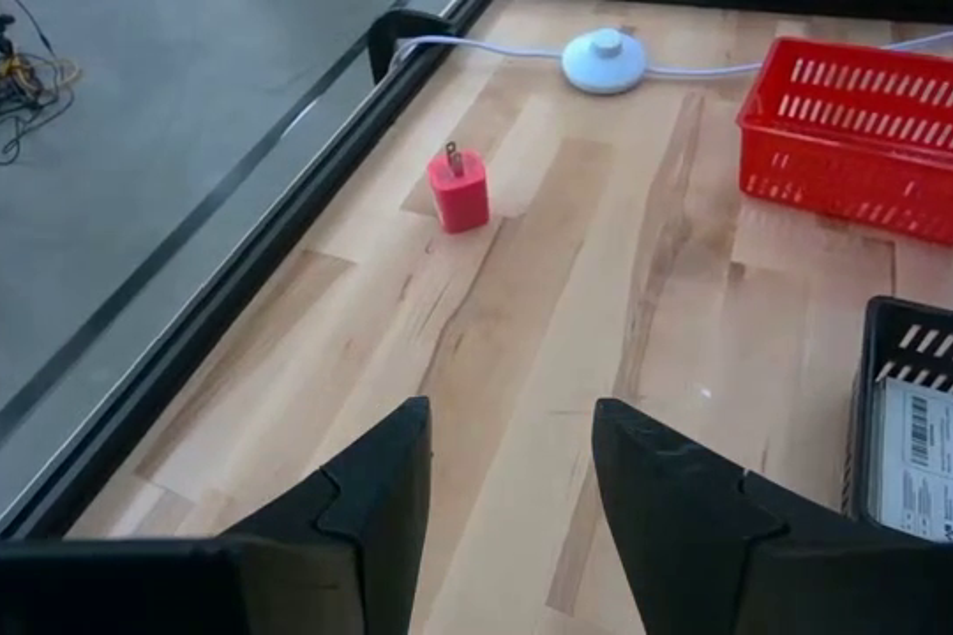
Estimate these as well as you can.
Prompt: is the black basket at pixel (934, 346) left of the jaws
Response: No.

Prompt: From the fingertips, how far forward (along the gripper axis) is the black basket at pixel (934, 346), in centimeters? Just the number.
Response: 13.8

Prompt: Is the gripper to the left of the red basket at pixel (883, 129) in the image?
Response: Yes.

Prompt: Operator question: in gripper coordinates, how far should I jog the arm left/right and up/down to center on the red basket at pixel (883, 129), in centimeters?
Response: right 27.6 and up 4.8

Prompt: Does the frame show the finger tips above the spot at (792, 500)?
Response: Yes.

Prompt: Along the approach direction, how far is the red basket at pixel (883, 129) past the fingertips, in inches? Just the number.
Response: 12.3

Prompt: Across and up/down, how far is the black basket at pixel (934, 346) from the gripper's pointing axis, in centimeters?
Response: right 20.0 and down 4.0

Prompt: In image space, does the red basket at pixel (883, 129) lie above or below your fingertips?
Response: Above.

